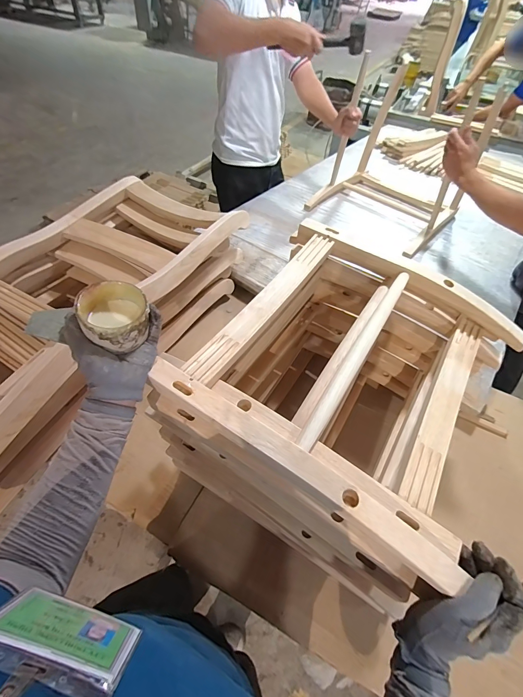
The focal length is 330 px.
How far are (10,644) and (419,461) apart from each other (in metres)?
0.432

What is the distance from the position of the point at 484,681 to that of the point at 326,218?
1.322 meters

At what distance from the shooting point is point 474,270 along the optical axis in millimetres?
1158

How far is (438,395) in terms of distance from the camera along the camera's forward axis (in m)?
0.499

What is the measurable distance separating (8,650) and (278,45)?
1442 millimetres

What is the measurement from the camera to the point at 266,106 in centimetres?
133.6

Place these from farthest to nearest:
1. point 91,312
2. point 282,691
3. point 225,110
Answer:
point 225,110
point 282,691
point 91,312

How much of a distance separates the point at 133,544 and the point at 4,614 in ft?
3.998

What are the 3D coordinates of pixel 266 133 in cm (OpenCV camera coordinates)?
(2.1, -91.6, 140.0)

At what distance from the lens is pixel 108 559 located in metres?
1.250

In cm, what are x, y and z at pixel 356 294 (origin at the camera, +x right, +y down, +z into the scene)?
(20.4, -11.7, 70.9)

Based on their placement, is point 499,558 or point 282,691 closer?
point 499,558

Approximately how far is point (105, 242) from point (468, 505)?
1.065 metres

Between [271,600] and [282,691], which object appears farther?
[282,691]

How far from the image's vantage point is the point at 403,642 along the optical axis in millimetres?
348

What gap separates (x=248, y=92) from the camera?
1.282 m

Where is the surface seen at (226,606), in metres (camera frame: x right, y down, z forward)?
(-0.124, 0.927, 1.182)

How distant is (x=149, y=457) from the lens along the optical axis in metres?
0.729

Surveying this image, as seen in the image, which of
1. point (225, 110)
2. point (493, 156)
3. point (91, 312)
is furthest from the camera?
point (493, 156)

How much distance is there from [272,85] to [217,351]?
133.9 centimetres

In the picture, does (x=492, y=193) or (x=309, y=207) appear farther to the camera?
(x=309, y=207)

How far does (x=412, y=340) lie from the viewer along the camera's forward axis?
0.677 m

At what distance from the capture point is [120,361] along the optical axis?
0.410 meters
